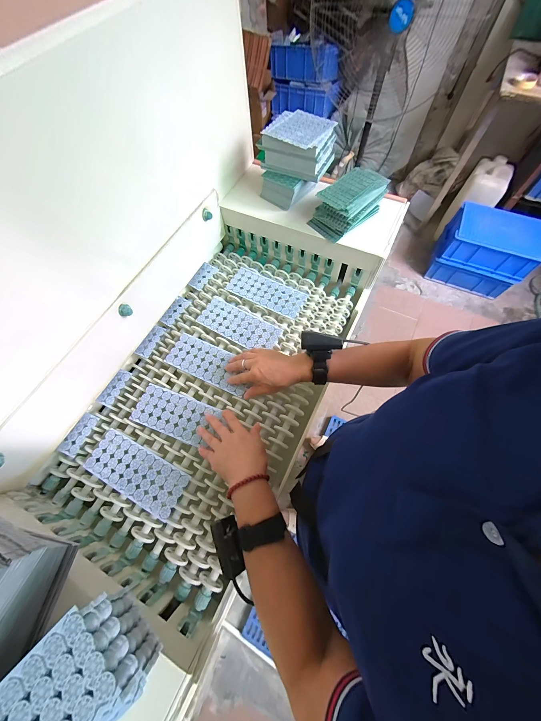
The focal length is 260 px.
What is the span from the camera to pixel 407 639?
0.524ft

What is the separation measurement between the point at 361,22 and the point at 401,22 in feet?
2.267

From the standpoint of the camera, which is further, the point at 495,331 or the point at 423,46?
the point at 423,46

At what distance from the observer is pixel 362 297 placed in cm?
64.0

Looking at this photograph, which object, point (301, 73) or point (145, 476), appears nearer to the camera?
point (145, 476)

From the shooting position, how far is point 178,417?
511 mm

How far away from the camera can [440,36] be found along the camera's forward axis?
1.009m

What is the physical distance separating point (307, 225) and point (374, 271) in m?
0.186

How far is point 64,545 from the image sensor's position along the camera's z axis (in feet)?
1.095

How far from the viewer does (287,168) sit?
55.7 cm

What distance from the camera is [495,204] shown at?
1.667 m

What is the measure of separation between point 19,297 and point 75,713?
662 millimetres

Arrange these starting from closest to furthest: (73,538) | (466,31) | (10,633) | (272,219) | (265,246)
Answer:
(10,633) < (73,538) < (272,219) < (265,246) < (466,31)

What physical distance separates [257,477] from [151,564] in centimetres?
26.0

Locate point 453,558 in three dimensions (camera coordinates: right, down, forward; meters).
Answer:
(0.114, 0.124, 0.160)

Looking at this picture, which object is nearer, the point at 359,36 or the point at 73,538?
the point at 73,538

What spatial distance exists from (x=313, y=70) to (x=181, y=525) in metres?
2.730

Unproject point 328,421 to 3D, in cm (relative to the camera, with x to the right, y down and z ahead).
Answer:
(33.1, 34.9, 145.4)

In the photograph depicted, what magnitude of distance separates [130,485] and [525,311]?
2.348 m

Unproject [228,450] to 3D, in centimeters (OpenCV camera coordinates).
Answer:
(-6.7, 14.3, 40.7)

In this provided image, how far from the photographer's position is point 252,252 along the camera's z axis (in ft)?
2.338

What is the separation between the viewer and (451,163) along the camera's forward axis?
1.825 m

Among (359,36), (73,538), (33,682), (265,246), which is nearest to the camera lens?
(33,682)
